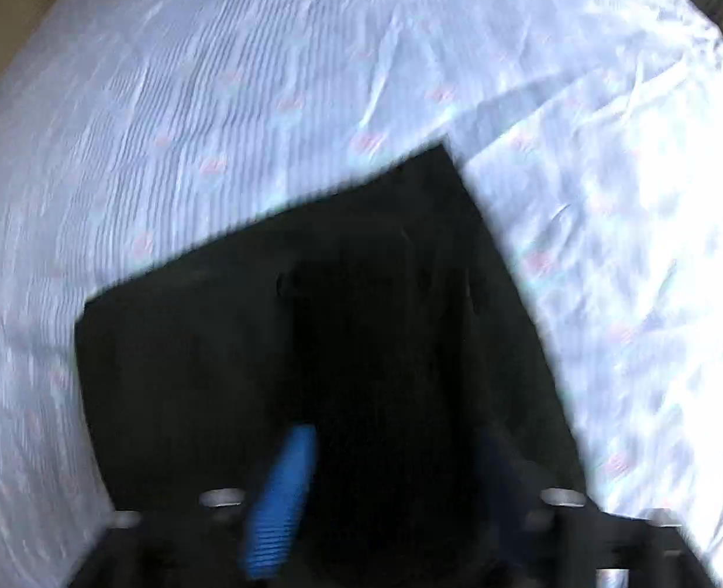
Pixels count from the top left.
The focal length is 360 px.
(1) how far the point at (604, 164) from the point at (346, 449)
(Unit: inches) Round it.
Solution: Looks like 10 inches.
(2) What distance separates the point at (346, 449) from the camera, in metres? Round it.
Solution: It's about 0.16 metres away.
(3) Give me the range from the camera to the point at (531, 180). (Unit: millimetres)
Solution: Maybe 202 millimetres.
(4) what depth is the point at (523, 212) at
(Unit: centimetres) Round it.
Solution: That's 20 centimetres.
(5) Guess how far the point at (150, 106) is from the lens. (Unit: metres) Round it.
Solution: 0.24 metres.
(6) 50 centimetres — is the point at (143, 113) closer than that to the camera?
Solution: yes
